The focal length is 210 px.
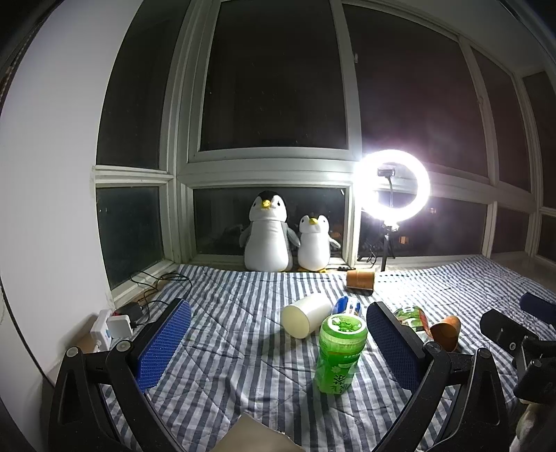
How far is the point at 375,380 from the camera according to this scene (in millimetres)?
259

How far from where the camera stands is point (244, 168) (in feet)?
2.474

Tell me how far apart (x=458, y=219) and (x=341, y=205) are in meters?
0.652

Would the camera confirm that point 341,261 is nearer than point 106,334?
No

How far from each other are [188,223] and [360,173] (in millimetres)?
687

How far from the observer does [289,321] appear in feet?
1.316

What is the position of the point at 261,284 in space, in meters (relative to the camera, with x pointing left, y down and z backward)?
(0.051, 0.143, -0.633)

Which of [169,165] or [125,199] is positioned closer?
[125,199]

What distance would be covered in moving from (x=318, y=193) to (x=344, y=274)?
12.84 inches

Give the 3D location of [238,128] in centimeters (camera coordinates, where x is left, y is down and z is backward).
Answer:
(15.6, -42.2, -75.1)

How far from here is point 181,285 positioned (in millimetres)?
604

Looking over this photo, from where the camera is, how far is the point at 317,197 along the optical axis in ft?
2.669

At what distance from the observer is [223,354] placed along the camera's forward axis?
0.336 m

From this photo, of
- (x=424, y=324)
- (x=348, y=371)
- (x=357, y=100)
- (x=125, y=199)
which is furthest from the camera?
(x=357, y=100)

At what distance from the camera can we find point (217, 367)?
0.995ft

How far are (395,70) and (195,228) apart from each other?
1173mm

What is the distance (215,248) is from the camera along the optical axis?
0.898m
